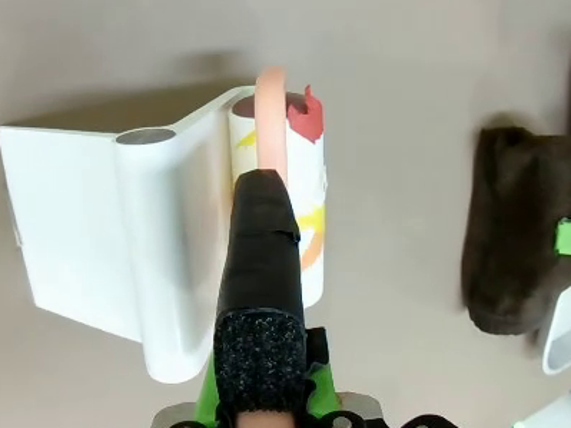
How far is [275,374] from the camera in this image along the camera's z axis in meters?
0.115

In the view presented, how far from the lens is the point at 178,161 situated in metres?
0.182

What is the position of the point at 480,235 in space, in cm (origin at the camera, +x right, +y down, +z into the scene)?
(15.3, 1.7, 38.8)

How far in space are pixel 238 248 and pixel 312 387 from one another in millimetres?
42

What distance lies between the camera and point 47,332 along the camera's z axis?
0.275 meters

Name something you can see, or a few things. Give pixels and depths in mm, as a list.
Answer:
- handle [264,278]: 124 mm

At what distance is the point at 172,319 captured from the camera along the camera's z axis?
0.203 metres

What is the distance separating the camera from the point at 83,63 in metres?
0.232

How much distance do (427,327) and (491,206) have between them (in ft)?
0.368

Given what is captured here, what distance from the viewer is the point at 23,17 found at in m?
0.211

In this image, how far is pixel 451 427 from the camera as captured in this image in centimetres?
11.0

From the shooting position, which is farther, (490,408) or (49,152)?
(490,408)

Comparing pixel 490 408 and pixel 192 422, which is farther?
pixel 490 408

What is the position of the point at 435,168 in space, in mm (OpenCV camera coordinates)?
(106, -31, 355)

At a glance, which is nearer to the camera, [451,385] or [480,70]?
[480,70]

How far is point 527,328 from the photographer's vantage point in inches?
14.89

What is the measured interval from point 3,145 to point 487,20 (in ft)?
1.046

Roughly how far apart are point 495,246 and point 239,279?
1.011 feet
